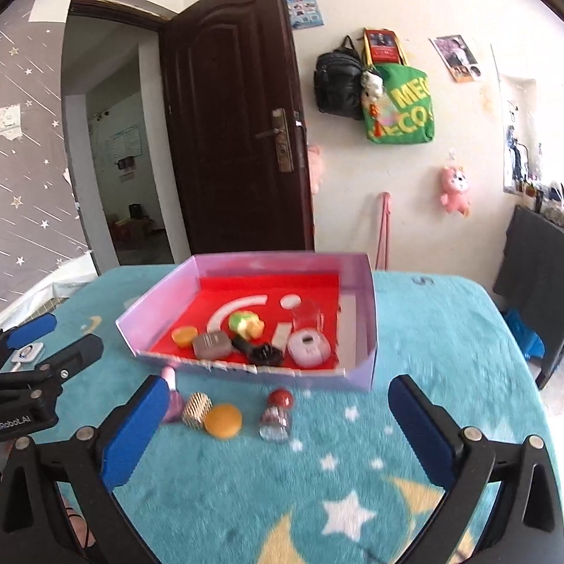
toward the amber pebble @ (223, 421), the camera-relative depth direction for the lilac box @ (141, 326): closer
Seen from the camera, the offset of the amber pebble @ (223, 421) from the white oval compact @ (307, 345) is 86 mm to the left, 65 mm down and 67 mm back.
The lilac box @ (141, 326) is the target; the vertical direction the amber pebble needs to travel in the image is up.
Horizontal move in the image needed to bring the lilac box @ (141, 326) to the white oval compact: right.
